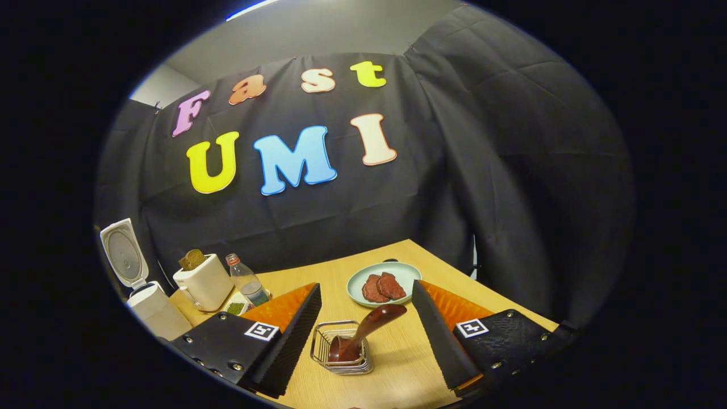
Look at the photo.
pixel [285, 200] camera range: 0.720 meters
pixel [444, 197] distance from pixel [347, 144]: 0.519 meters
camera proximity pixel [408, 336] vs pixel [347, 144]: pixel [408, 336]
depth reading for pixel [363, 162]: 0.772 meters
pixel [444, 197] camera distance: 0.783 meters
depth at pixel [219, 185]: 0.642 meters
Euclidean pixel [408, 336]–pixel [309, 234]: 0.602 meters
